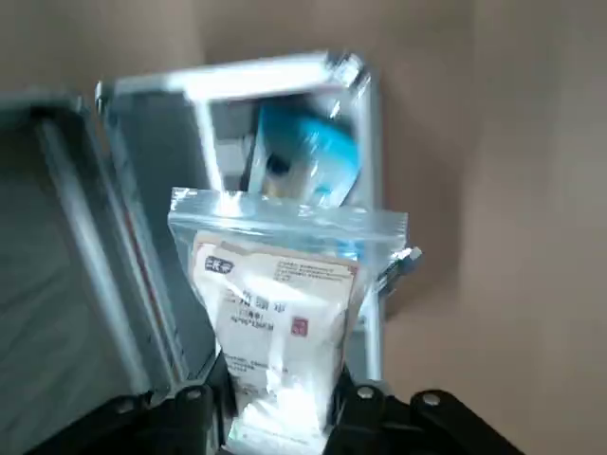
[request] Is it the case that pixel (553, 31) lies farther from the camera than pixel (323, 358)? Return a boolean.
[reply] True
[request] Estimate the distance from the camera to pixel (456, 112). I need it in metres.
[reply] 0.28 m.
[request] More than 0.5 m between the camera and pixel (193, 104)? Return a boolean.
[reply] False
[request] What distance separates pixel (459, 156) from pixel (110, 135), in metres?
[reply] 0.25 m.
